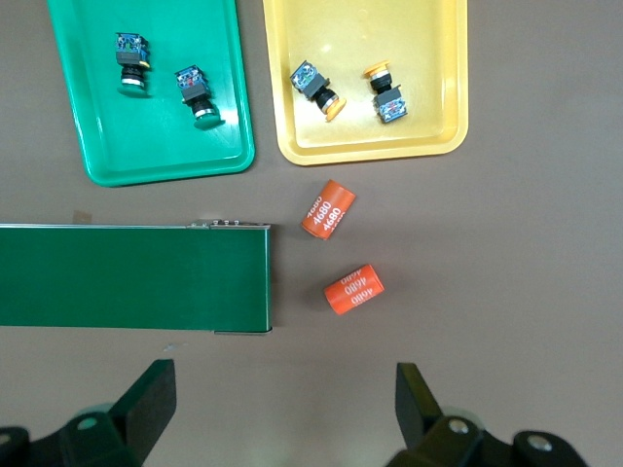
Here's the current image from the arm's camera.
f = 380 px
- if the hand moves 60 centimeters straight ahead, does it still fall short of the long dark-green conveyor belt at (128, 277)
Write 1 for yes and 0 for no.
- 0
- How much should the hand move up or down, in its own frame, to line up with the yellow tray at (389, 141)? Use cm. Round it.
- Up 15 centimeters
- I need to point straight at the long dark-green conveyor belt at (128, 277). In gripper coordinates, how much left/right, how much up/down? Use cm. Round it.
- Left 25 centimeters, then down 4 centimeters
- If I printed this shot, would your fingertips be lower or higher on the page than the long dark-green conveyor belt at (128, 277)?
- Lower
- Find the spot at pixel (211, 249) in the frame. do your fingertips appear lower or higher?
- Lower
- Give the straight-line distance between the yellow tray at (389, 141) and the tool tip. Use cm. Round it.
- 45 centimeters
